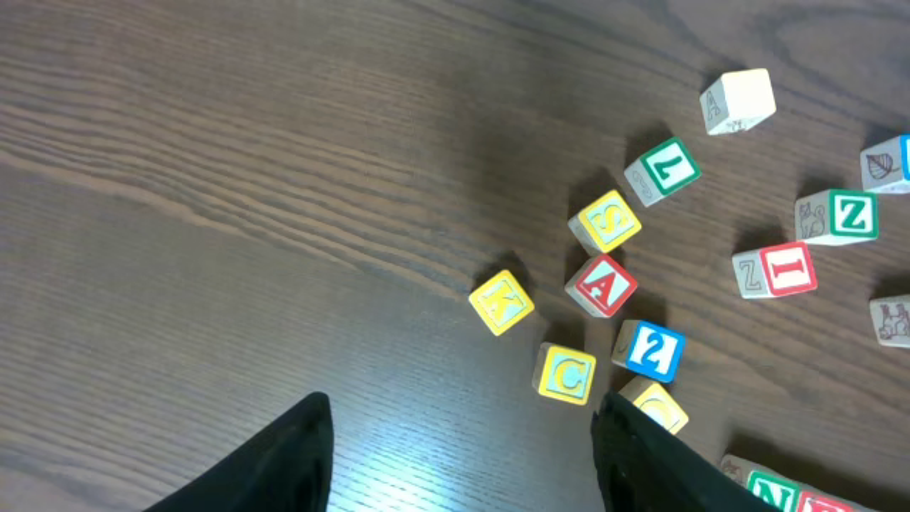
Query: Is the tool tip left of the block at [737, 98]? Return JSON.
Result: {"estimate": true}
Query: After a 20 inches push forward along its pointing axis, is the end effector still shy of the block at [737, 98]? Return JSON.
Result: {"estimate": false}
Query: how much do we shift the wrist sideways to center the fingers on the yellow cube at [501, 300]
(in inches) Return JSON. Positive means left.
Result: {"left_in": -1.0}
Query: Determine the axial distance between the fingertips and the yellow cube at [501, 300]. (in inches) Return JSON.
Result: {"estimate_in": 6.7}
Query: In the camera on the hand, the block at [737, 98] is how much up or down from the gripper center line, in inches? Return JSON. Positive means down.
Result: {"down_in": -1.3}
